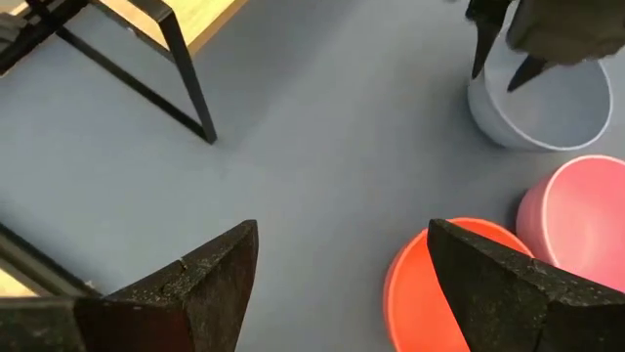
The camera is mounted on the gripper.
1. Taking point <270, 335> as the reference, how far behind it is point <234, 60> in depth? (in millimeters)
55 mm, approximately.
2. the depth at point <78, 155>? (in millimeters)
Depth: 299 mm.
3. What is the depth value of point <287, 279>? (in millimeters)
That's 312 mm.
